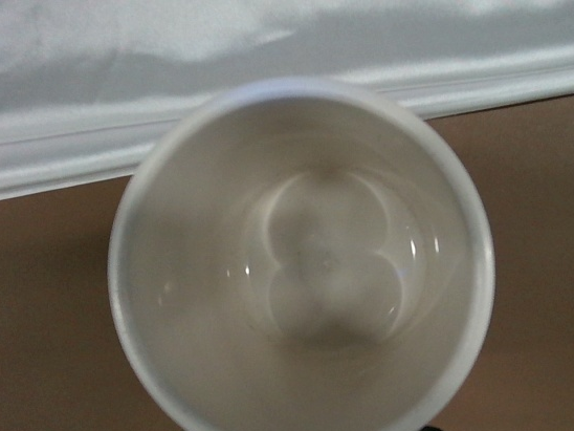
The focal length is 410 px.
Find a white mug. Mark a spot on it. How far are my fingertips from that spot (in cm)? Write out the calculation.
Where the fingertips would meet: pixel (306, 401), depth ≈ 16.4 cm
White mug: pixel (300, 273), depth ≈ 18.9 cm
Forward = object depth − fingertip depth = 18.9 − 16.4 = 2.5 cm
Right of the fingertips ≈ -0.5 cm
Down from the fingertips ≈ -5.1 cm
Straight-line distance = √(forward² + right² + down²) = √(2.5² + (-0.5)² + (-5.1)²) = 5.7 cm
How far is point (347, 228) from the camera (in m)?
0.186
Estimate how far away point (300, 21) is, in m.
0.227
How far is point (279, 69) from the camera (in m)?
0.231
